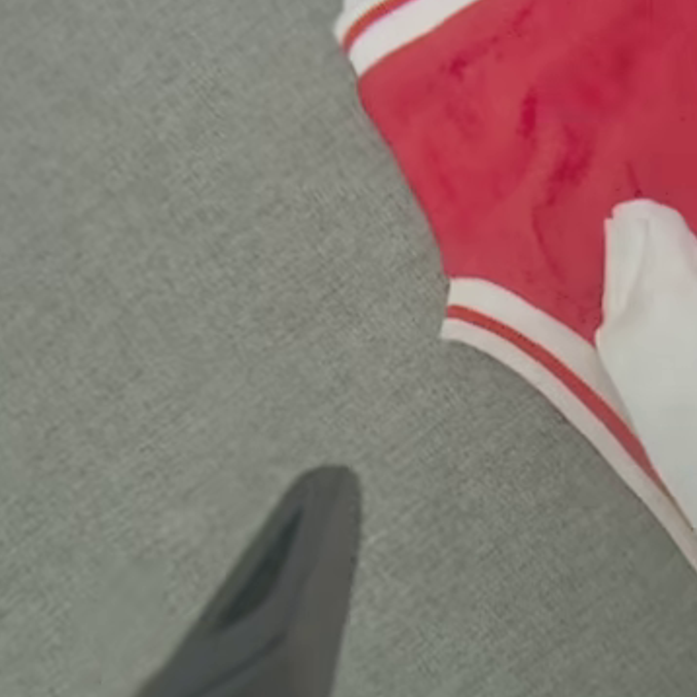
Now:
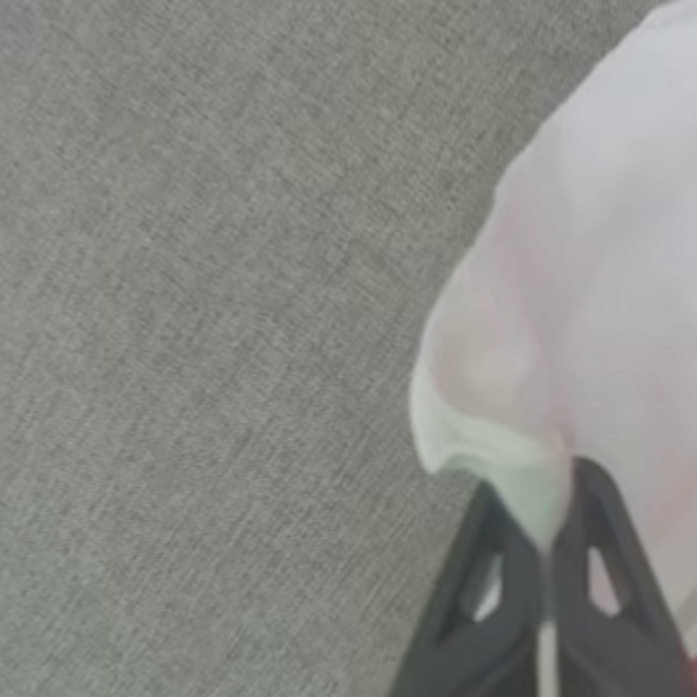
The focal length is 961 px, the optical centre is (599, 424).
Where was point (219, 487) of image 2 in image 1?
[316, 121]
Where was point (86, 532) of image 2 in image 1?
[199, 144]
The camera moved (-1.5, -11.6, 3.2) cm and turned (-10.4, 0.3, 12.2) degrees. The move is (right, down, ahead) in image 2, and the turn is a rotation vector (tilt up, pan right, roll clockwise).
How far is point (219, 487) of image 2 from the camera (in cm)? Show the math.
Same point in image 1: (316, 121)
Lens distortion: small
Without the rotation = (316, 121) rotated by (10.4, -0.3, -12.2) degrees = (209, -9)
Shift in y = -9 − 487 = -496 px
Pixels from centre = -9 − 424 = -433 px
Depth = (focal length × move down − pixels from centre × move ahead) ÷ shift = (961 × (-11.6) − (-433) × 3.2) ÷ (-496) = (-11147.6 − (-1385.6)) ÷ (-496) = -9762 ÷ (-496) = 19.7 cm
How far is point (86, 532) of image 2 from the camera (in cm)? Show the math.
Same point in image 1: (199, 144)
Lens distortion: small
Without the rotation = (199, 144) rotated by (10.4, -0.3, -12.2) degrees = (94, 44)
Shift in y = 44 − 532 = -488 px
Pixels from centre = 44 − 424 = -380 px
Depth = (focal length × move down − pixels from centre × move ahead) ÷ shift = (961 × (-11.6) − (-380) × 3.2) ÷ (-488) = (-11147.6 − (-1216)) ÷ (-488) = -9931.6 ÷ (-488) = 20.4 cm
